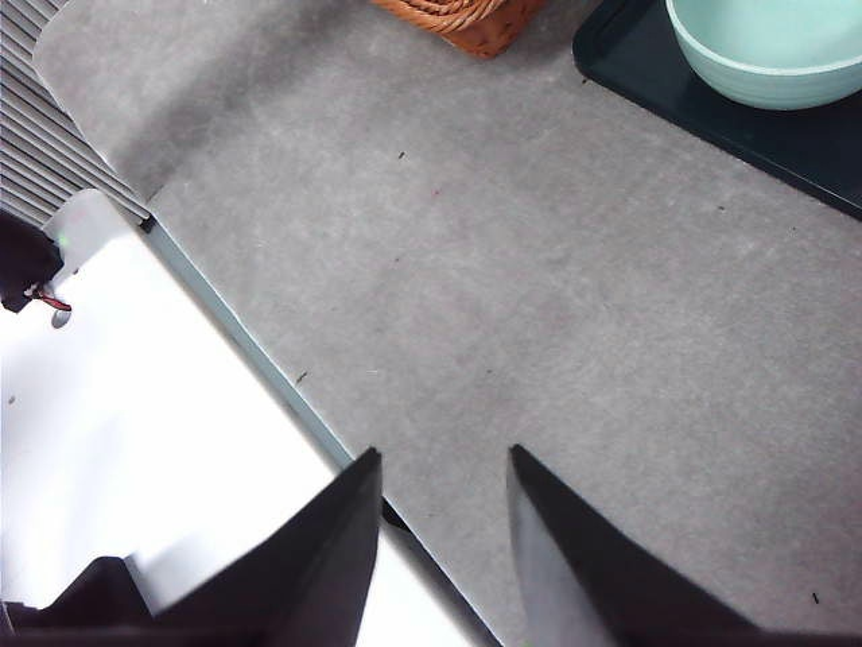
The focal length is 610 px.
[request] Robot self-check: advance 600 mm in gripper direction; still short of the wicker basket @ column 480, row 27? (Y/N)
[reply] N
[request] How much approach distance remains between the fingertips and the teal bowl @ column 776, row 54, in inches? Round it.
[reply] approximately 10 in
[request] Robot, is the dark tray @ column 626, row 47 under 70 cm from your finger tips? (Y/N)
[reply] Y
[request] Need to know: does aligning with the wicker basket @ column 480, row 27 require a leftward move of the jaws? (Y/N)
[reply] N
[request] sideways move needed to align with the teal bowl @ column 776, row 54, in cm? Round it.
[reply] right 18 cm
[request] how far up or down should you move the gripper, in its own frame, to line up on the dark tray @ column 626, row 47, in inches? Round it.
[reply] up 4 in
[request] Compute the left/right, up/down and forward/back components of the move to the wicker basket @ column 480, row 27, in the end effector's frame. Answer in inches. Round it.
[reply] right 1 in, up 4 in and forward 12 in
